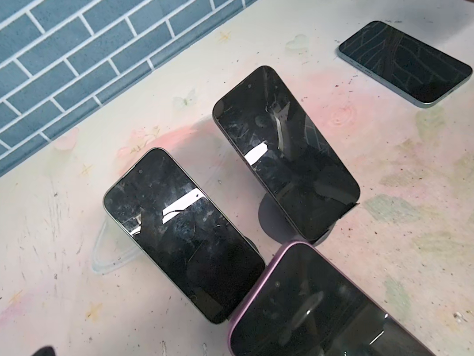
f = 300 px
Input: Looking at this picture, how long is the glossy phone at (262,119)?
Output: 14.6 cm.
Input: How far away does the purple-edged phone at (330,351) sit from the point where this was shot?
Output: 16.3 cm.
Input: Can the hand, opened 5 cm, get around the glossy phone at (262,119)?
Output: No.
